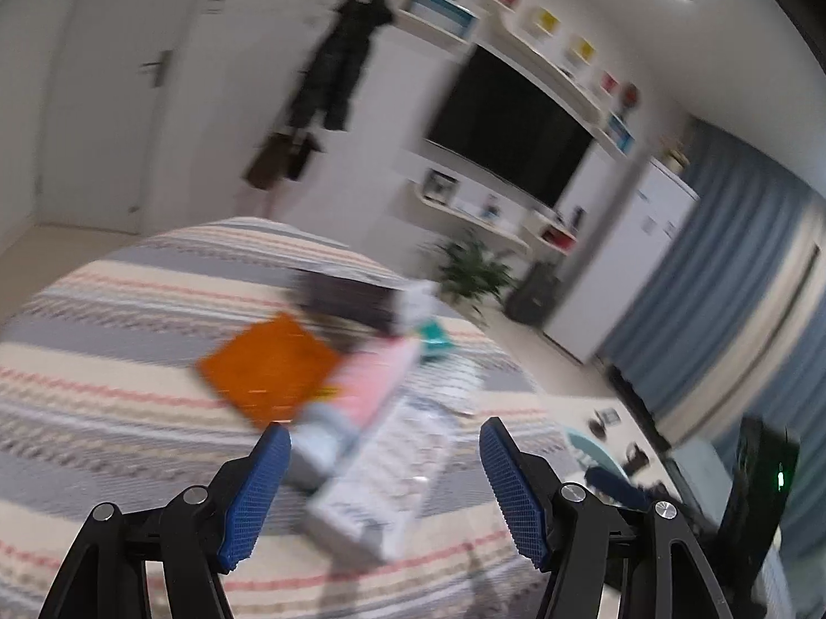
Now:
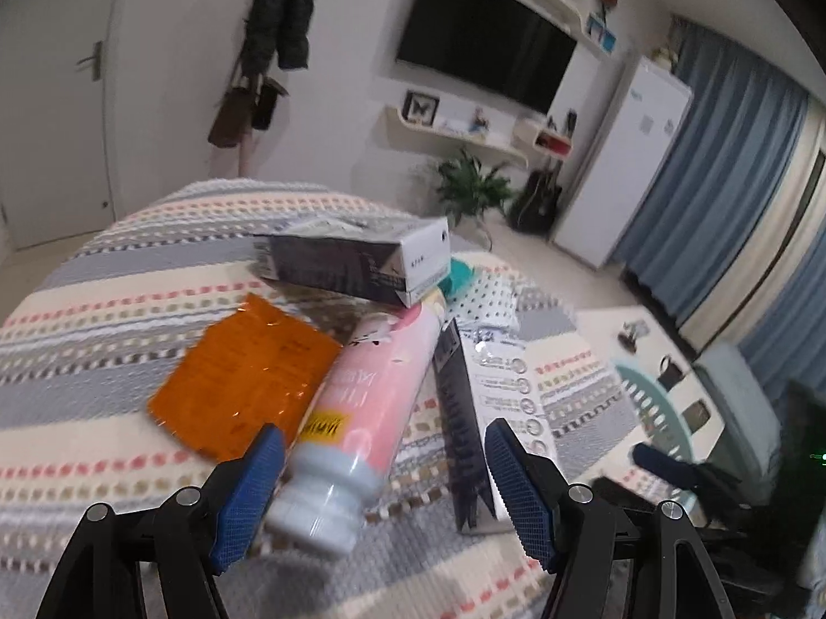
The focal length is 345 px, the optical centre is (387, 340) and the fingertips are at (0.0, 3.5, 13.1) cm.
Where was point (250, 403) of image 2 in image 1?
[272, 381]
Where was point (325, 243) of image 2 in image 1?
[348, 287]
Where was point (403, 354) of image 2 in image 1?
[387, 361]
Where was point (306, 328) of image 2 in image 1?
[319, 344]
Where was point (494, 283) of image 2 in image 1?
[467, 347]
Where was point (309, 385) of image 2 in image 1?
[314, 379]
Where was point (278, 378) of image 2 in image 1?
[294, 370]
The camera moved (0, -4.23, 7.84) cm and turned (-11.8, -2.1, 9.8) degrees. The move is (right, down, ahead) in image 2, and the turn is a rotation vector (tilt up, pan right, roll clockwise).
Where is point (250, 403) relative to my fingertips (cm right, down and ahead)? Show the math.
Same point in image 1: (272, 381)
Lens distortion: small
With the camera's turn undone = (272, 381) rotated by (11.8, 2.1, -9.8) degrees = (289, 328)
Shift in y = 328 − 403 = -75 px
Pixels from centre = 328 − 340 = -12 px
Depth = (focal length × move down − pixels from centre × move ahead) ÷ shift = (345 × (-4.23) − (-12) × 7.84) ÷ (-75) = (-1459.35 − (-94.08)) ÷ (-75) = -1365.27 ÷ (-75) = 18.2 cm
Right of the camera ≈ -7.8 cm
Down from the camera ≈ 3.6 cm
From the fingertips = (right, down, depth) − fingertips = (-7.8, 3.6, 18.2) − (0.0, 3.5, 13.1) = (-7.8, 0.1, 5.1) cm
Would closing now pinch that exact spot? no
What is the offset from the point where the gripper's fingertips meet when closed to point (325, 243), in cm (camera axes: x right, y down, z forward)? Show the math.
Same point in image 1: (348, 287)
Lens distortion: too large to triangulate
Depth ≈ 19.3 cm
Right of the camera ≈ -3.6 cm
Down from the camera ≈ -5.6 cm
From the fingertips = (right, down, depth) − fingertips = (-3.6, -5.6, 19.3) − (0.0, 3.5, 13.1) = (-3.6, -9.1, 6.2) cm
Would closing now pinch that exact spot? no
